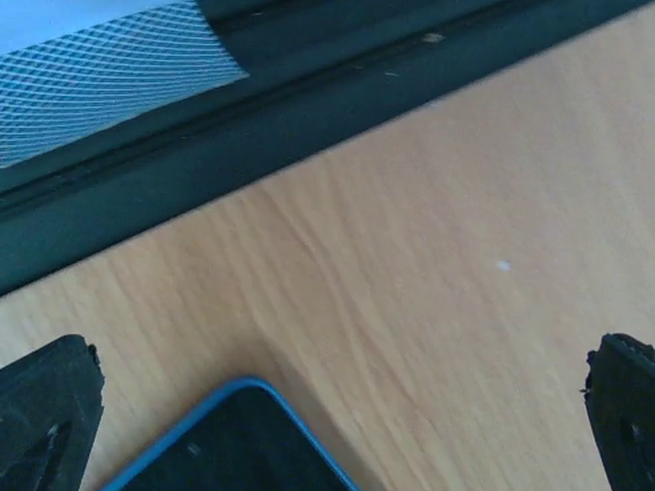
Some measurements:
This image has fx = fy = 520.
For the gripper to reach the black frame rail @ (314,83), is the correct image-space direction down or up? up
Going from the black frame rail @ (314,83) to the blue-edged phone @ (240,450), what are the camera-frame left/right, up/down and forward/back distances? (Unit: cm) Roughly is fine. Count right and up and forward as positive. (-2, -12, -4)
